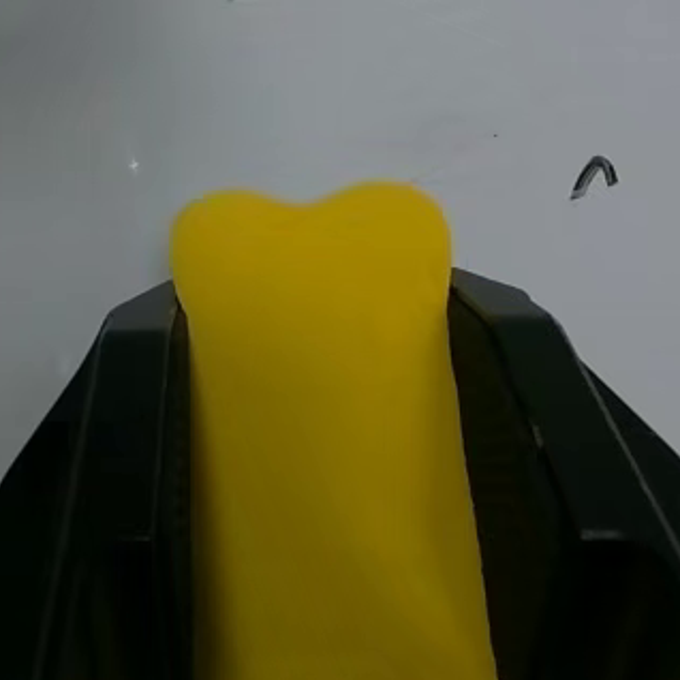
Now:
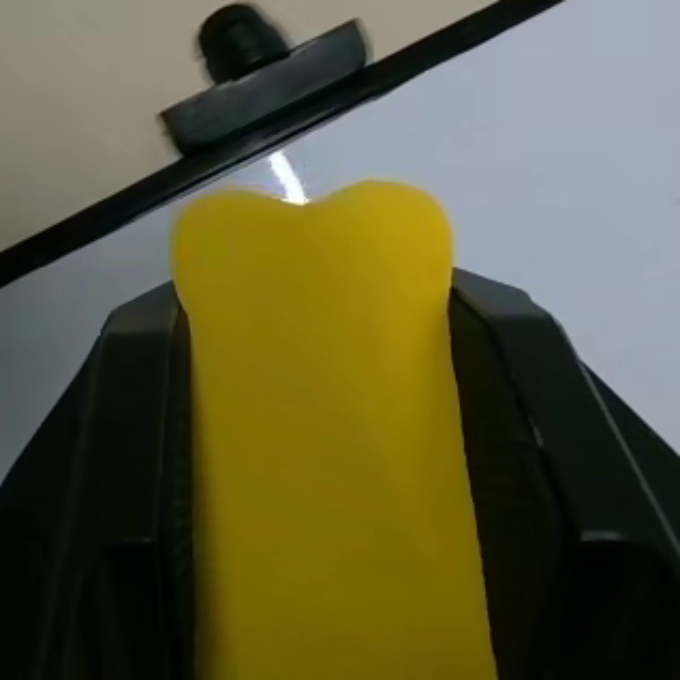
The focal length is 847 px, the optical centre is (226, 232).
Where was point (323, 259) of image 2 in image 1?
moved
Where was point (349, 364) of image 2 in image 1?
moved
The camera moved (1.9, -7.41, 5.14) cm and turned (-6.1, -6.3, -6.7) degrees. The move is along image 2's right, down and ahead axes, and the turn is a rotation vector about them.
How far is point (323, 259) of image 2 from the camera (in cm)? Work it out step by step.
Same point in image 1: it moved, so can't triangulate
Estimated depth ≈ 9.4 cm
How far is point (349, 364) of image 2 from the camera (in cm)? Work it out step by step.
Same point in image 1: it moved, so can't triangulate
Estimated depth ≈ 8.9 cm
